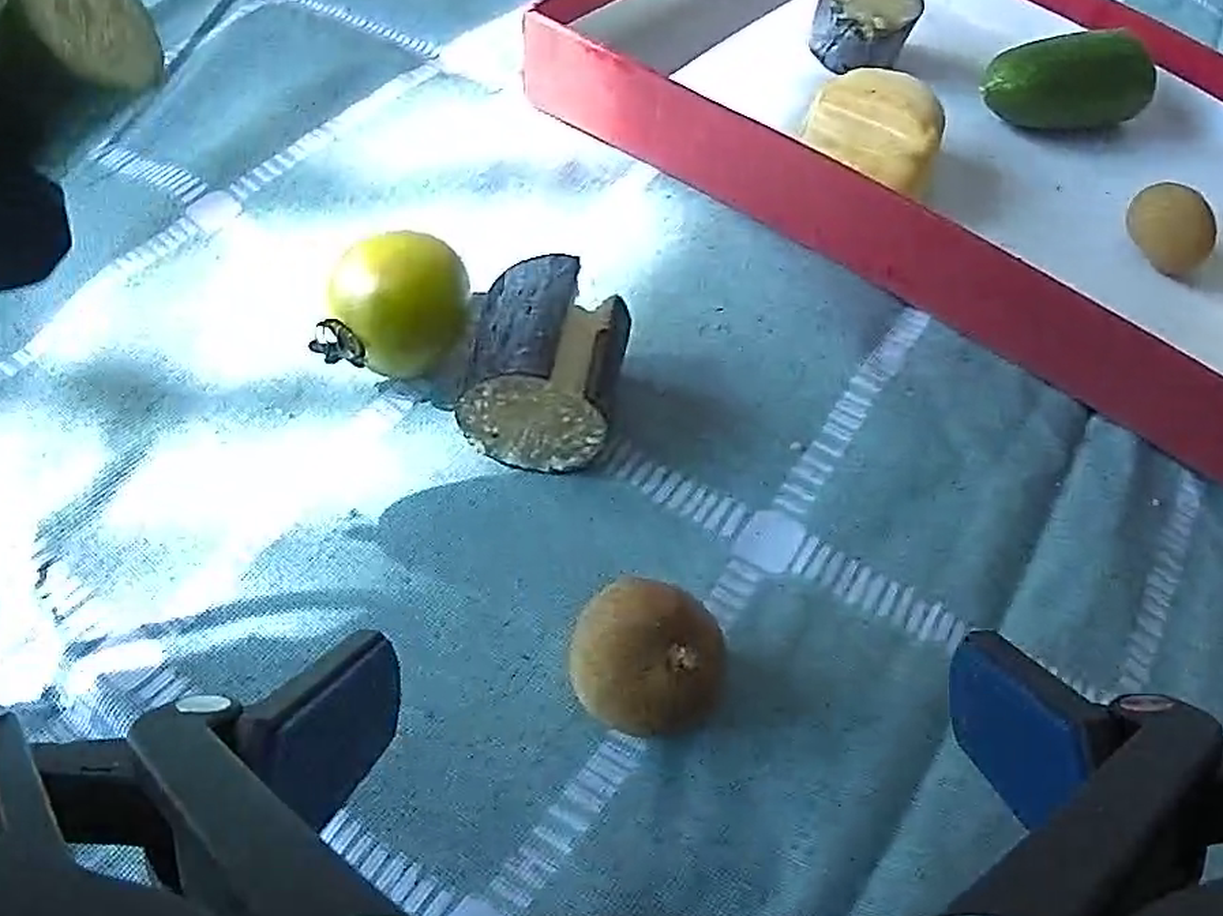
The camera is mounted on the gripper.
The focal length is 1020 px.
**which way should the small cucumber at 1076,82 move sideways to be horizontally centered in the image? one word please.**
Left.

**Pick the small round brown fruit at 644,660 as your reference: is the small cucumber to the left or to the right in the frame?**
Right.

**For grasp planning: is the width of the small round brown fruit at 644,660 less than 4 cm? (yes/no)**
Yes.

**Moving the small round brown fruit at 644,660 so it sits at the small cucumber: farther from the camera, or closer to the camera?**
Farther.

**With the red tray at 697,2 as reference, answer right or left: where is the small cucumber in the image?**
Right.

